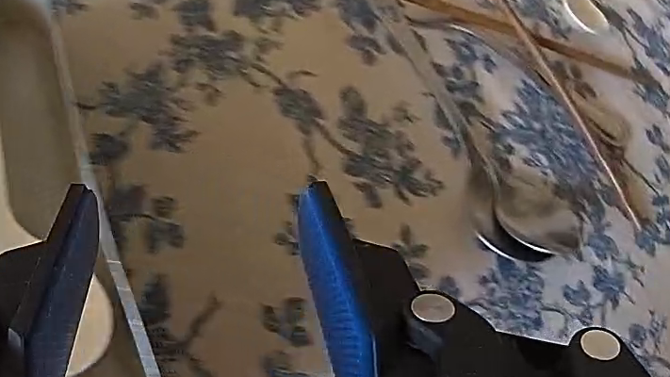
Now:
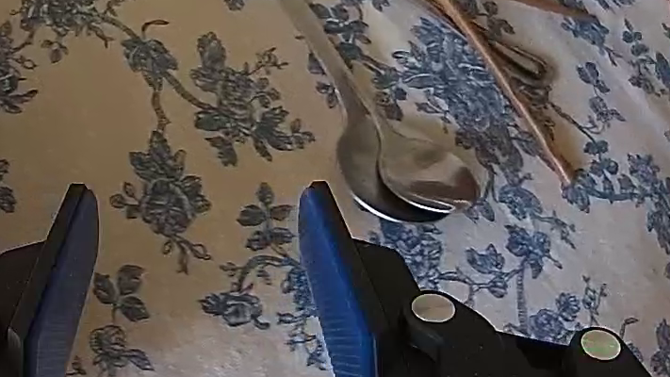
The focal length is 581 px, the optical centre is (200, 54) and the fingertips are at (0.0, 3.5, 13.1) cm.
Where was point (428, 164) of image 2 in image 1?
[547, 215]
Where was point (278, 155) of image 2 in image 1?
[415, 200]
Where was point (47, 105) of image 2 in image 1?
[207, 146]
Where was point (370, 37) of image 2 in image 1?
[483, 96]
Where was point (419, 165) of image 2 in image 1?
[539, 215]
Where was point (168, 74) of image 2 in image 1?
[316, 123]
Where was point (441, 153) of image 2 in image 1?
[553, 204]
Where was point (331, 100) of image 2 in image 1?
[456, 152]
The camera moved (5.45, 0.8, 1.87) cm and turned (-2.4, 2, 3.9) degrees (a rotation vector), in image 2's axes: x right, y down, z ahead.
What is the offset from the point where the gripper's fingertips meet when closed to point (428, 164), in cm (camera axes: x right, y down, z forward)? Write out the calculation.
Match in image 1: (547, 215)
Lens distortion: too large to triangulate
Depth by eye ≈ 19.2 cm
Right of the camera ≈ 8.1 cm
Down from the camera ≈ 3.9 cm
From the fingertips = (right, down, depth) - fingertips = (8.1, 3.9, 19.2) - (0.0, 3.5, 13.1) = (8.1, 0.4, 6.1) cm
Between the fingers? no
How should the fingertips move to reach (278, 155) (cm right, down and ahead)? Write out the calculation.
Match in image 1: (415, 200)
Lens distortion: too large to triangulate
Depth by eye ≈ 20.4 cm
Right of the camera = (x - centre x) · depth / focal length = (278 - 200) · 20.4 / 581 = 2.7 cm
Down from the camera = (y - centre y) · depth / focal length = (155 - 54) · 20.4 / 581 = 3.5 cm
From the fingertips = (right, down, depth) - fingertips = (2.7, 3.5, 20.4) - (0.0, 3.5, 13.1) = (2.7, 0.0, 7.3) cm
Between the fingers? no
